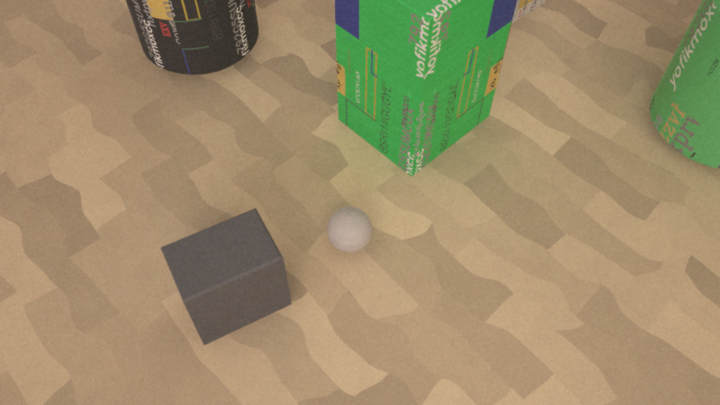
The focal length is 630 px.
Of the two, the ball at [349, 229] and the block at [229, 275], which one is farther back?
Answer:
ball
Could you work out the distance between the spot at [54, 55] and the block at [229, 275]? I need it in centimetres. Just the number.
Answer:
27.4
What is the depth value of the spot at [700, 37]? I need it in centimetres. Just the number.
Answer:
36.2
Which of the spot at [438, 136] or the spot at [677, 20] is the shorter distance from the camera?
Answer:
spot at [438, 136]
Find the depth of the spot at [361, 134]. I need it in centimetres. Just the number.
Answer:
41.5
